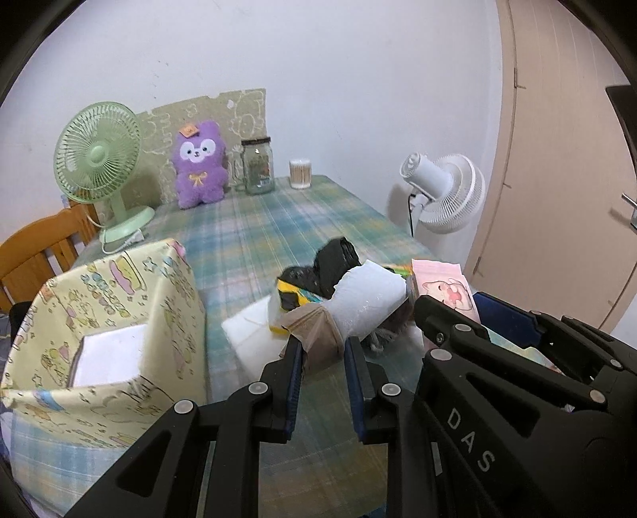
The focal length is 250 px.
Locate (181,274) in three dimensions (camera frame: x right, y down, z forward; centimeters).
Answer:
(-12.1, -0.4, 18.8)

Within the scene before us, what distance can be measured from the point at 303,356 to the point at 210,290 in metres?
0.22

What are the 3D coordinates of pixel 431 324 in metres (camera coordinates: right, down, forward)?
(0.052, 0.022, 0.107)

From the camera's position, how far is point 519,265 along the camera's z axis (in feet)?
2.94

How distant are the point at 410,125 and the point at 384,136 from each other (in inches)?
4.71

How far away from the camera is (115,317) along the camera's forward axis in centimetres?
19.8

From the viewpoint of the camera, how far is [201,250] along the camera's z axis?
36.2 cm

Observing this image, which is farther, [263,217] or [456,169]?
[456,169]

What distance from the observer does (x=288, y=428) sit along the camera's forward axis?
0.210ft

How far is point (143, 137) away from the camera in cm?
44.0

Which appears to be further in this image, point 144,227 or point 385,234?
point 144,227

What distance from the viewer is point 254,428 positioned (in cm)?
6.3

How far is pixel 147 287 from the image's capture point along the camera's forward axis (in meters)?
0.20

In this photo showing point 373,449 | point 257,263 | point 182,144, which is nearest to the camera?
point 373,449

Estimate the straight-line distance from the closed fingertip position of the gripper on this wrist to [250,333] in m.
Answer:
0.10

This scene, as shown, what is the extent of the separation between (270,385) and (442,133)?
40.86 inches

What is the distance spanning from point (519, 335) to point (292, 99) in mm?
713

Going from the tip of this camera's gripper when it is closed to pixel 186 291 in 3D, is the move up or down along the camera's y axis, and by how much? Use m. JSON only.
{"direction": "up", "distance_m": 0.024}

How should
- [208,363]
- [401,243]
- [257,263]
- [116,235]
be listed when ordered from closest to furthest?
[208,363]
[257,263]
[401,243]
[116,235]

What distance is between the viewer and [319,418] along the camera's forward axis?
169 millimetres

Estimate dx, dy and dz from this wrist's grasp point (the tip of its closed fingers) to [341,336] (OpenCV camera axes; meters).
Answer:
(0.010, -0.006, -0.011)

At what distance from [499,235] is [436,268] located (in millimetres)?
1175

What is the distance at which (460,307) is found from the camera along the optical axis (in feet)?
0.43

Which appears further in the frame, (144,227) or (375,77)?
(375,77)

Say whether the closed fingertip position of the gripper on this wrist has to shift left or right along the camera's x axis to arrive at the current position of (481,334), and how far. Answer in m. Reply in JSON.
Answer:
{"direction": "right", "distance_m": 0.065}

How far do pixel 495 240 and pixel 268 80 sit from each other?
1.20 metres

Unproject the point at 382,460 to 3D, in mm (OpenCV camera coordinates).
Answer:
(44, 132, 139)
